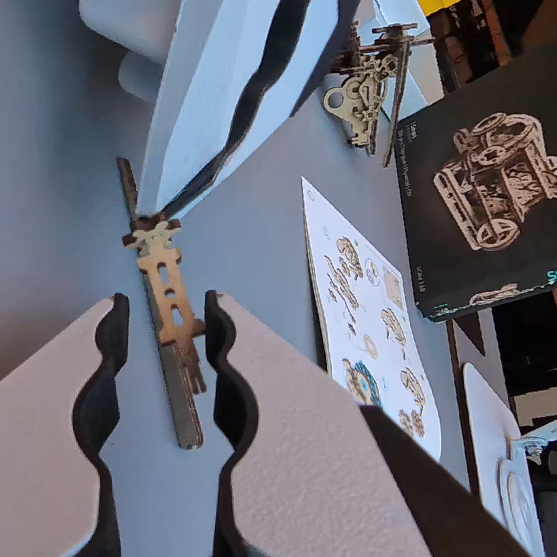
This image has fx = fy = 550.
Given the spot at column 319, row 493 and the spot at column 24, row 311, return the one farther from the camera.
the spot at column 24, row 311
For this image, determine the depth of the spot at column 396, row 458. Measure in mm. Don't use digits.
eighty-seven millimetres
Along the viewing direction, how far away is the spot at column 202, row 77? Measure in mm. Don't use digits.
one hundred forty-two millimetres
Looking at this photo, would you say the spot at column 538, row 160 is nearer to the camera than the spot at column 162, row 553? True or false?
false
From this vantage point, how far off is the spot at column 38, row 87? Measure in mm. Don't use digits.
one hundred seventy-three millimetres
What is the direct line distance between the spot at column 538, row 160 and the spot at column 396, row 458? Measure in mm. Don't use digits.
four hundred five millimetres
